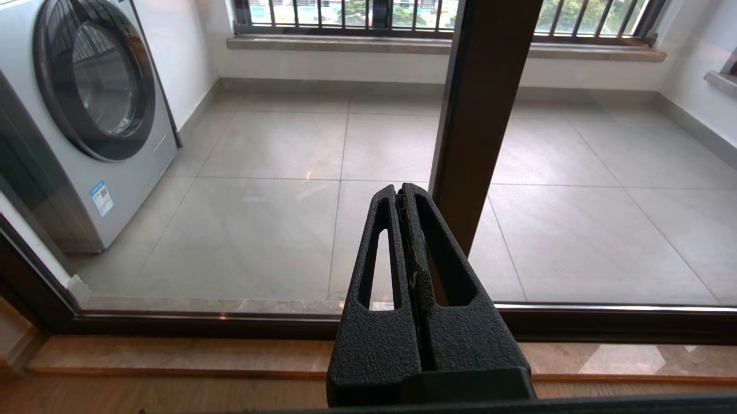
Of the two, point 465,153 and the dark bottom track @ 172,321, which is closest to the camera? point 465,153
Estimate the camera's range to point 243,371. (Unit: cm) 87.8cm
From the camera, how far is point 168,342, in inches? 36.8in
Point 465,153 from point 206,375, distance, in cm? 78.5cm
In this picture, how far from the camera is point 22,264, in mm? 765mm
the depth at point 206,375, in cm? 88.3cm
